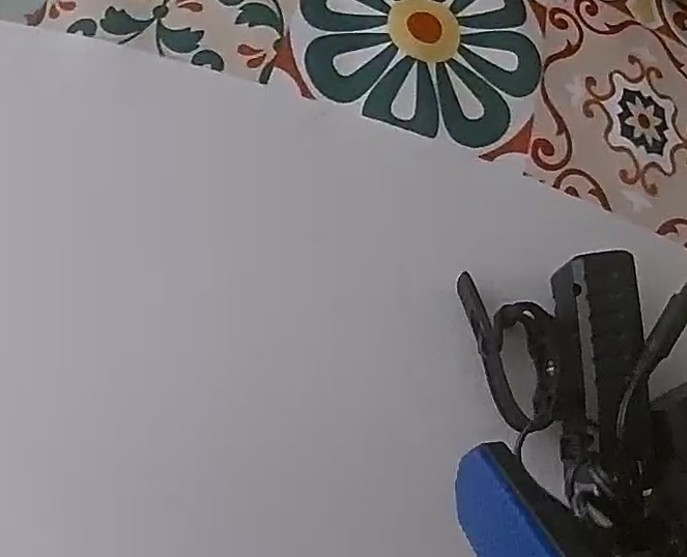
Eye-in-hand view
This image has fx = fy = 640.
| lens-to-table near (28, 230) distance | 0.182 m |
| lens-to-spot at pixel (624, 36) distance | 0.229 m |
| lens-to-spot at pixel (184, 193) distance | 0.191 m |
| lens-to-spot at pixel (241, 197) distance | 0.193 m |
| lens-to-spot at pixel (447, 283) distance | 0.195 m |
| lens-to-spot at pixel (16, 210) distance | 0.183 m |
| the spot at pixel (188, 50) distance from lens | 0.203 m |
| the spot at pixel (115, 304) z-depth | 0.181 m |
